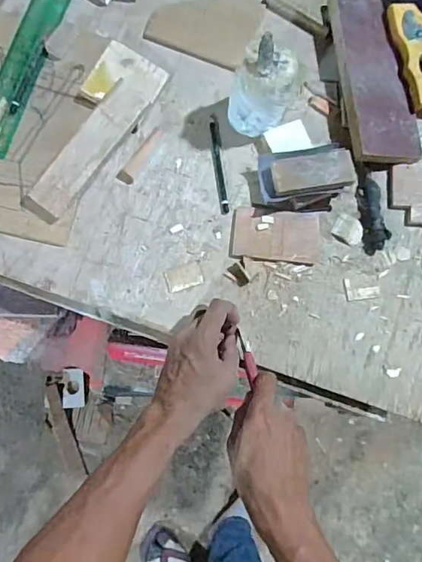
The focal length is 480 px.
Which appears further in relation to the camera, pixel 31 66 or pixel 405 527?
pixel 405 527

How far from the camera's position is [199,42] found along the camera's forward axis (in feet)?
2.041

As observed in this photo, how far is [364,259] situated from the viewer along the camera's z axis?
0.572m

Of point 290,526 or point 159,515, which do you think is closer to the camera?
point 290,526

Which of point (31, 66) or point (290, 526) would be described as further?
point (31, 66)

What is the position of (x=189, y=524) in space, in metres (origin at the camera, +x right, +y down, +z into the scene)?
(-0.053, 0.598, 1.148)

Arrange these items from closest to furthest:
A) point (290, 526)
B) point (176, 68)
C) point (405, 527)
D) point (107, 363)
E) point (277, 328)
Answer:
1. point (290, 526)
2. point (277, 328)
3. point (176, 68)
4. point (107, 363)
5. point (405, 527)

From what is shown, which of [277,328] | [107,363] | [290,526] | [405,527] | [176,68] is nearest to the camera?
[290,526]

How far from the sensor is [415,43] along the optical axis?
0.584 metres

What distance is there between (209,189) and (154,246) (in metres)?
0.098

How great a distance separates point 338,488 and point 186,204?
3.044 feet

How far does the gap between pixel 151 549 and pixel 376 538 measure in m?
0.550

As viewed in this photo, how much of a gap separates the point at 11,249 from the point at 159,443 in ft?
0.941

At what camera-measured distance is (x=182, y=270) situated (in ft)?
1.848

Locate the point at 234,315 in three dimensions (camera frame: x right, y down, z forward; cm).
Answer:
(2.5, 3.7, 49.9)

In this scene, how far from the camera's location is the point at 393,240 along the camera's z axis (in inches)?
22.79

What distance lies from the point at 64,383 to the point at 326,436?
684 mm

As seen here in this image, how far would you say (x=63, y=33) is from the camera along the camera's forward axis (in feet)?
1.979

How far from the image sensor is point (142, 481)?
15.91 inches

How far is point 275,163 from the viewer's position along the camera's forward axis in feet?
1.825

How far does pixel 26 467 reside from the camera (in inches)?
46.26

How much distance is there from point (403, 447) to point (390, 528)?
0.198 meters

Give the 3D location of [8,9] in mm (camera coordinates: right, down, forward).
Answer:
(-253, -339, 609)
